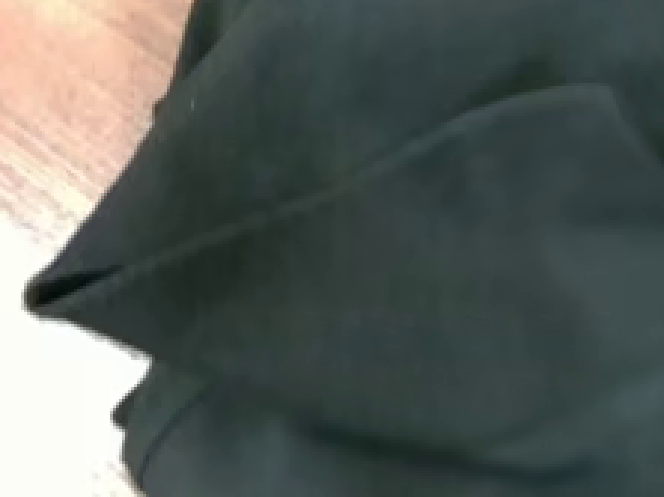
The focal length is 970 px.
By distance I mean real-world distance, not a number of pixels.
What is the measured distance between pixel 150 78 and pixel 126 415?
0.093 m

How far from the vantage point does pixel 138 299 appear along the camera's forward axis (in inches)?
9.93

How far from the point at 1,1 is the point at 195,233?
0.106 metres

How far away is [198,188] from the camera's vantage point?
24.3 centimetres

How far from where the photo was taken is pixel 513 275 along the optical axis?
21.4 centimetres

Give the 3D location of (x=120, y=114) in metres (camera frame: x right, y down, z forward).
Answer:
(-0.058, -0.037, 0.275)

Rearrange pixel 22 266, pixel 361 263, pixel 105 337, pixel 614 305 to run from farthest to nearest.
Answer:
pixel 22 266 → pixel 105 337 → pixel 361 263 → pixel 614 305

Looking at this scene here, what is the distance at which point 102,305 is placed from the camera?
0.257 metres

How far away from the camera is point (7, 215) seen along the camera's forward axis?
293 millimetres

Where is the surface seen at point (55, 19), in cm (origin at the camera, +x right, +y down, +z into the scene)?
(-7.9, -6.6, 28.6)

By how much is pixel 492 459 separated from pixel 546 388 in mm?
22

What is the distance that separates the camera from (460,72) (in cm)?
21.8

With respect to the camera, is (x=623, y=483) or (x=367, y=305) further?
(x=367, y=305)

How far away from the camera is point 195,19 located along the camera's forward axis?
261mm

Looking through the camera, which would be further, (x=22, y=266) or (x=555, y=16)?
(x=22, y=266)

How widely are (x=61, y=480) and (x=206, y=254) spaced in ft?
0.297

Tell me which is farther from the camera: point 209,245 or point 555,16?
point 209,245

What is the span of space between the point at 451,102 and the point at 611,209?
0.144 feet

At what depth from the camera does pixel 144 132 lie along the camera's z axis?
0.271 metres

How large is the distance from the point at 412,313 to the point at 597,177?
53mm

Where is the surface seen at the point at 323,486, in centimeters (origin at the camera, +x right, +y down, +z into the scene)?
(-0.2, 5.9, 23.9)

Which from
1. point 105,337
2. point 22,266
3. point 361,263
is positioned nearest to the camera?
point 361,263

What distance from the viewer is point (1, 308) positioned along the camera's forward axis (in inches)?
11.56
